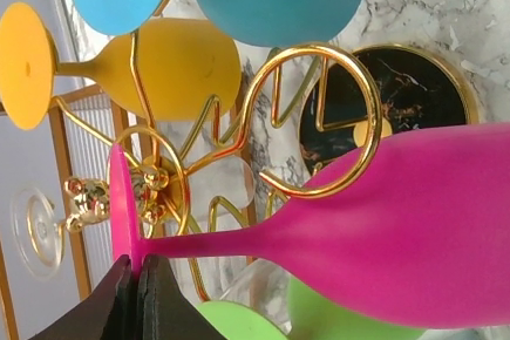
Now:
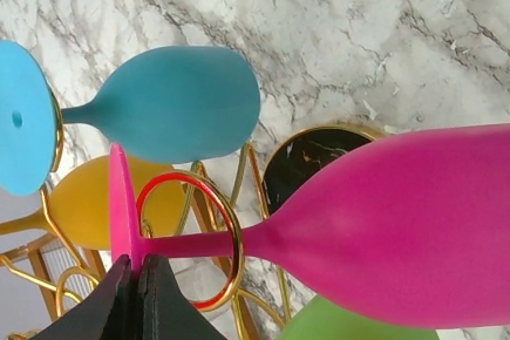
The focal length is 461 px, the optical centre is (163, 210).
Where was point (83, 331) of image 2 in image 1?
on the gripper
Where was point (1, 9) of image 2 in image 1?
out of view
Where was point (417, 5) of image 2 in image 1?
out of view
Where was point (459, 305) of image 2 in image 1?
moved
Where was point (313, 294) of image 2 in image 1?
hidden
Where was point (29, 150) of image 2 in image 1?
out of view
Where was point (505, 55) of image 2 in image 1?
out of view
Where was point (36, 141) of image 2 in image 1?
out of view
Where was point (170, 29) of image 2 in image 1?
out of view
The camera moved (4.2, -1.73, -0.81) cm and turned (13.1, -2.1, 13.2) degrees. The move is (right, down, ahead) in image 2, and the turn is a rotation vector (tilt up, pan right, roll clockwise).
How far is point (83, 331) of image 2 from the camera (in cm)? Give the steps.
Match in image 1: it moves with the camera, so can't triangulate
Depth by eye: about 8.6 cm
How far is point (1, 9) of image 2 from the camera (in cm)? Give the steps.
Match in image 1: out of view, so can't triangulate
Depth by eye: about 81.4 cm
